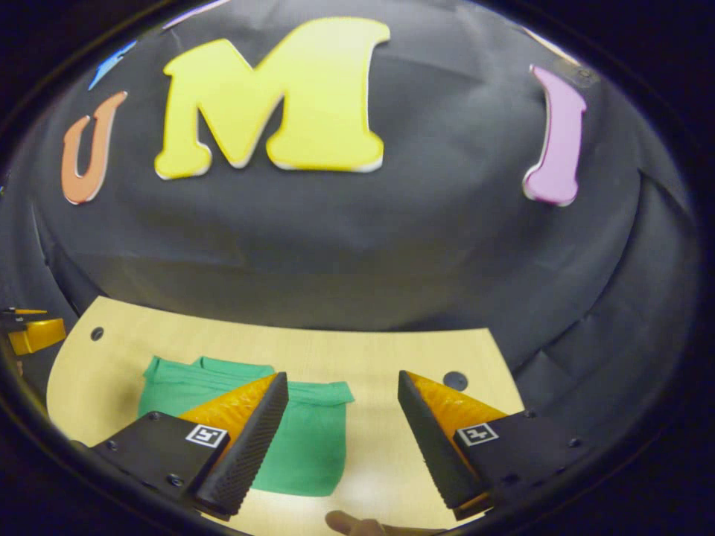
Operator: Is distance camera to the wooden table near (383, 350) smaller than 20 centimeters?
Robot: No
